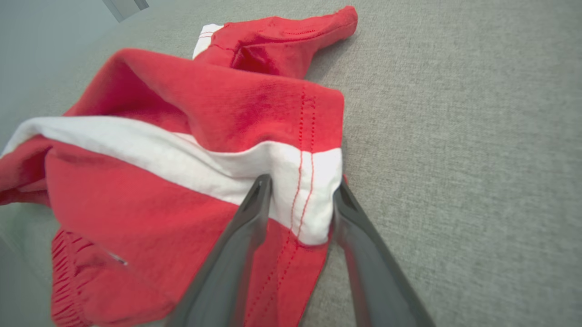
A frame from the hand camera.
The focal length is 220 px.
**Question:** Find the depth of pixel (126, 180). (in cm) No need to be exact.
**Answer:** Looking through the camera, pixel (126, 180) is about 11cm away.

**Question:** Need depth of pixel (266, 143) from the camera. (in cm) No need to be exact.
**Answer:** In camera coordinates, pixel (266, 143) has a depth of 10cm.

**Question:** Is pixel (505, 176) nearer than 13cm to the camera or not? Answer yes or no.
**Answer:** Yes.

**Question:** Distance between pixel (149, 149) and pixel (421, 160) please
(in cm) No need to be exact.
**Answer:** The actual distance between pixel (149, 149) and pixel (421, 160) is close to 13cm.

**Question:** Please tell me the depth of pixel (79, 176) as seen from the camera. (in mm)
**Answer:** The camera sees pixel (79, 176) at a depth of 113mm.

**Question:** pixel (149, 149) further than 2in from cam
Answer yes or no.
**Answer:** Yes.

